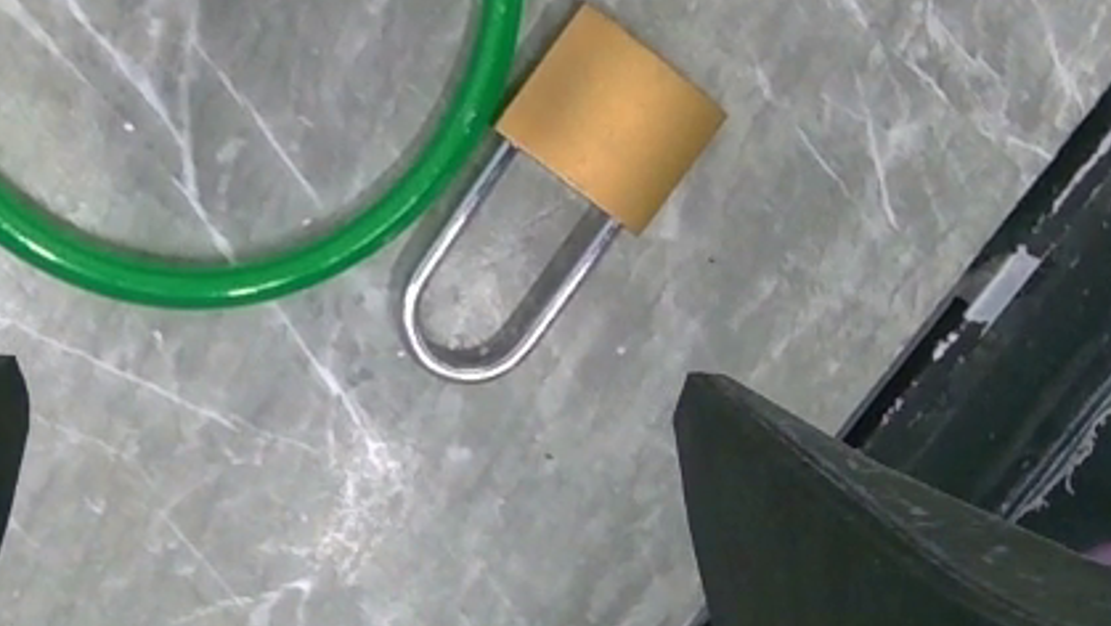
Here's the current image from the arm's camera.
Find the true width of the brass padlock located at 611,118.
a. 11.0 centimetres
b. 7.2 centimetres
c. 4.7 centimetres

c

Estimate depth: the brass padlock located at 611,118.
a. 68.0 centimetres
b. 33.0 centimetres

b

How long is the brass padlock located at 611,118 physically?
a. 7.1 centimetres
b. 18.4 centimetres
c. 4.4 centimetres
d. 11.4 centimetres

d

